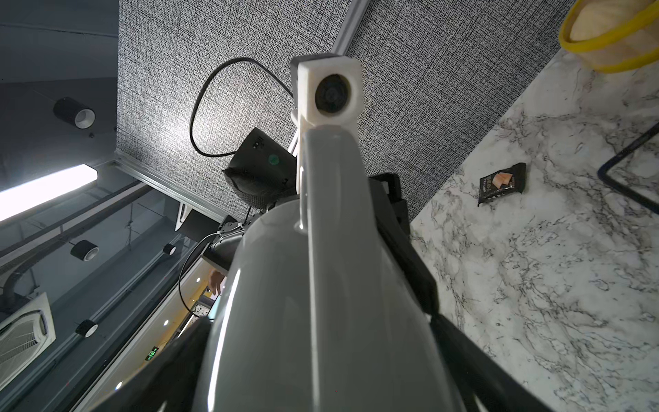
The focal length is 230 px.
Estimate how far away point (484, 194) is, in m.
0.46
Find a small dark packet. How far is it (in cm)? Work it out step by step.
Location: (506, 182)
Opposite edges: (479, 190), (525, 176)
Apparent size = √((525 - 479)² + (190 - 176)²) = 48 px
Actual size ≈ 8.5 cm
Depth = focal length · actual size / apparent size = 230 · 8.5 / 48 = 40.7 cm
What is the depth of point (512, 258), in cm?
35.4
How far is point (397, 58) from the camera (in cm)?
55.8
